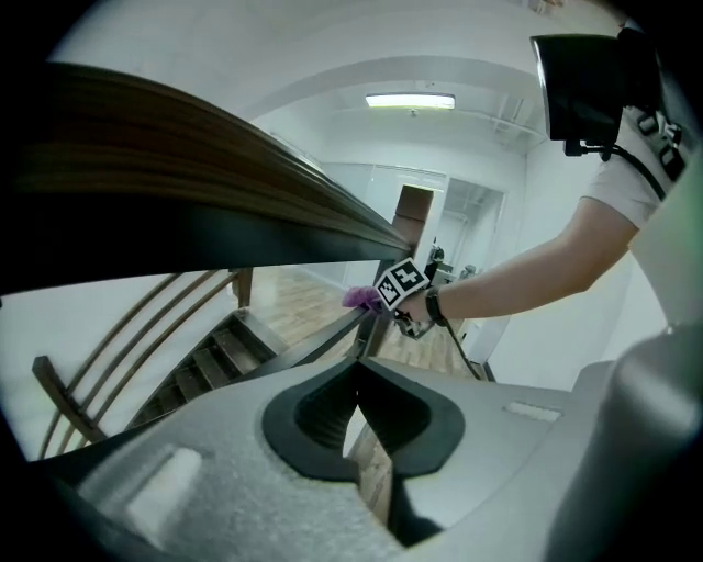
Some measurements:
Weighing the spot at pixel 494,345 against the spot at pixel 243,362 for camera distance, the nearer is the spot at pixel 243,362.
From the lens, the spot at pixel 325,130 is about 8.5 feet away.
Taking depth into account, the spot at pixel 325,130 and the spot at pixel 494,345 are 14.6 feet apart.
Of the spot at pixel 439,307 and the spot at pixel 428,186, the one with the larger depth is the spot at pixel 428,186.
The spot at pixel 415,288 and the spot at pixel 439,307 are 0.2 feet apart.
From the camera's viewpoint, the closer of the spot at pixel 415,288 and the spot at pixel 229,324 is the spot at pixel 415,288.
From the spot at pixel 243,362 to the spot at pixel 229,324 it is 1.6 feet.
